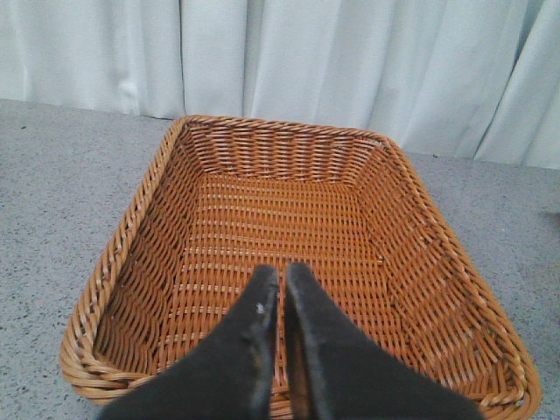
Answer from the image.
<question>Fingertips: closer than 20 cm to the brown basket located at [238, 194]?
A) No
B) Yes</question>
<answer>A</answer>
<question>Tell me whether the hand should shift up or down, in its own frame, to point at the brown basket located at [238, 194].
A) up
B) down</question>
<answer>B</answer>
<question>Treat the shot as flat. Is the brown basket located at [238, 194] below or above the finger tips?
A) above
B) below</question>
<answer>A</answer>
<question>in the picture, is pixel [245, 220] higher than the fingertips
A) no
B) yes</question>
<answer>B</answer>
